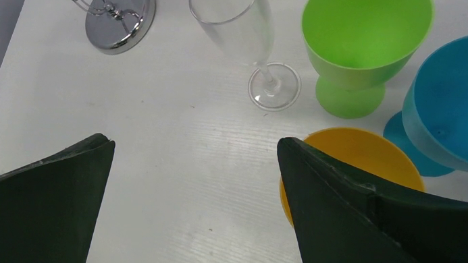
Q1. Suppose the image were accidentally flipped top-to-bottom. On which side of centre would the blue cup at (444, 125) then be, right or left?
A1. Right

Q2. Splitting the image with a vertical line between the blue cup at (444, 125) and the green cup at (369, 10), is the green cup at (369, 10) in the left or right part?
A2. Left

